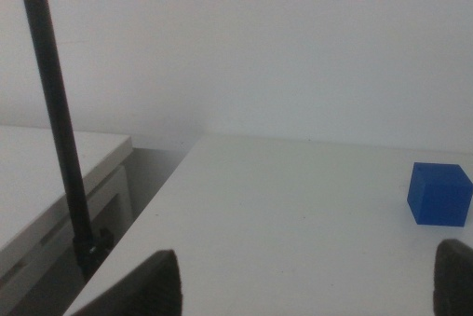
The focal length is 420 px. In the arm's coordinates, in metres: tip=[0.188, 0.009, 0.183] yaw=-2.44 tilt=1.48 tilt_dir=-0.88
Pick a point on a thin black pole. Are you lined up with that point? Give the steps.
Thin black pole: pixel (60, 140)
Going straight down, the gripper lands: below the image
Error right in the image ≈ -0.241 m
Error up in the image ≈ 0.316 m
Image right, in the arm's axes = (cos(yaw), sin(yaw)) = (cos(-2.44), sin(-2.44)) = (-0.764, -0.645)
Image up, in the arm's axes = (-sin(yaw), cos(yaw)) = (0.645, -0.764)
Move = error right × image right + error up × image up = -0.241 × (-0.764, -0.645) + 0.316 × (0.645, -0.764) = (0.388, -0.086) m
Target = tip + move = (0.188, 0.009) + (0.388, -0.086) = (0.576, -0.077) m
Distance to move = √(0.388² + (-0.086)²) = 0.397 m
Lined up (within 0.02 m)? 0.397 ≥ 0.02, so no
